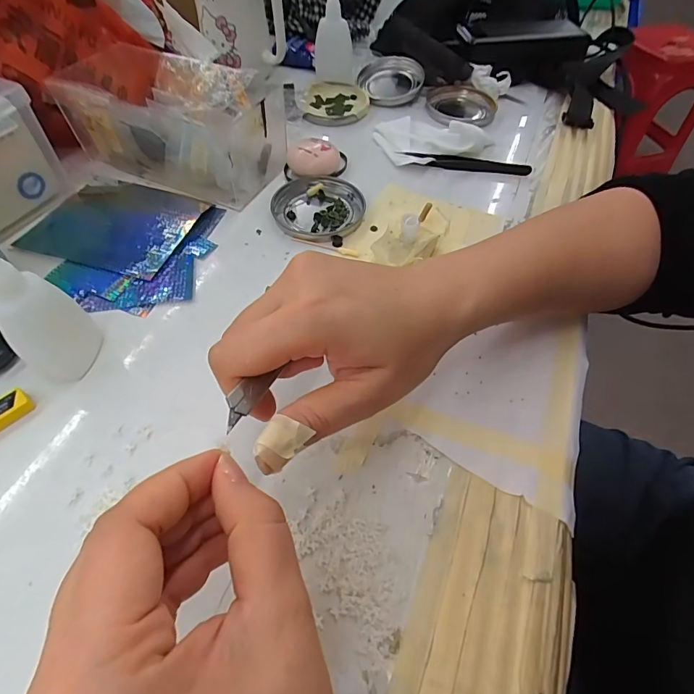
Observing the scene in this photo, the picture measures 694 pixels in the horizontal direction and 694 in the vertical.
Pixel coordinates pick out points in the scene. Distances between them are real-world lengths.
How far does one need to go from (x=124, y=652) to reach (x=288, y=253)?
0.903 feet

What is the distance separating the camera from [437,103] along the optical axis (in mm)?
480

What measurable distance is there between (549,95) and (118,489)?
60.5 cm

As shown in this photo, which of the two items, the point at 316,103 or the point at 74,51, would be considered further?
the point at 316,103

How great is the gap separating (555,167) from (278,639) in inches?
17.55

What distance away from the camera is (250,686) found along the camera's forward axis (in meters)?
0.110

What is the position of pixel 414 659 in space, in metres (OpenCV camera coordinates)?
(0.031, 0.140, 0.188)

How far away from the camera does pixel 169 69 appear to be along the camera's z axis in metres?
0.369

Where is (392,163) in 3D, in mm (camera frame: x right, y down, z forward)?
(45, -182, 408)

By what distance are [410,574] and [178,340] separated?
0.657 ft

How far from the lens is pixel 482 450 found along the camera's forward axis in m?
0.244

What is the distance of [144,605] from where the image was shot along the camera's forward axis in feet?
0.356

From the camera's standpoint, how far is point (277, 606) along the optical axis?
0.413 ft

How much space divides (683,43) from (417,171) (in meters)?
1.776

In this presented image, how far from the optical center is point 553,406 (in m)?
0.262

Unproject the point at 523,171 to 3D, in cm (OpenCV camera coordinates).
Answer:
(17.3, -17.2, 40.0)

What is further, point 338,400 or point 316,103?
point 316,103

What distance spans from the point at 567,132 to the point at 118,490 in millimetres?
518

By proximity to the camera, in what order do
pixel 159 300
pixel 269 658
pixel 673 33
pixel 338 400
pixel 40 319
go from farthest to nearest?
pixel 673 33 > pixel 159 300 > pixel 40 319 > pixel 338 400 > pixel 269 658

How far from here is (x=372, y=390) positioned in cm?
18.0

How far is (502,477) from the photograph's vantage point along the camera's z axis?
0.766 ft

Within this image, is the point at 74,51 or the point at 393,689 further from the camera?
the point at 74,51

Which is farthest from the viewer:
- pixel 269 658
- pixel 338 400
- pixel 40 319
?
pixel 40 319
